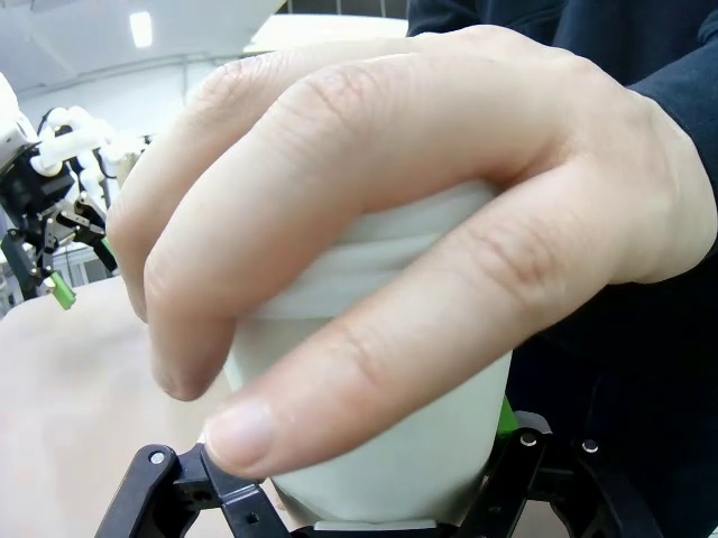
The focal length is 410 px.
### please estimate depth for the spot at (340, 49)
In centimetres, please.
7.7 cm

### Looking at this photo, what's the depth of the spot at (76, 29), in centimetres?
277.5 cm

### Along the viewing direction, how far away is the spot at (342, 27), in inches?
222.6 in

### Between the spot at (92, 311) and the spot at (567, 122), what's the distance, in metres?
0.706 m

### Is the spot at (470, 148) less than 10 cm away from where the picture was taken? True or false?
true

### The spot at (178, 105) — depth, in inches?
212.3 in

